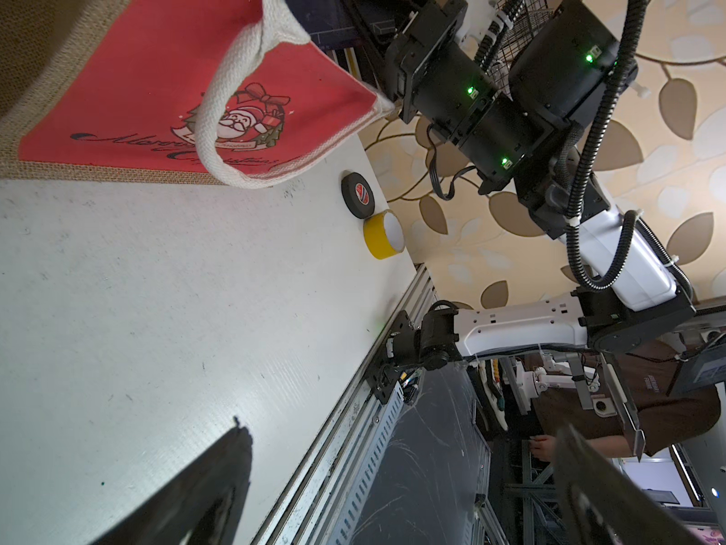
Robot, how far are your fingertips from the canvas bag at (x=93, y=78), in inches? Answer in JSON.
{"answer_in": 10.4}
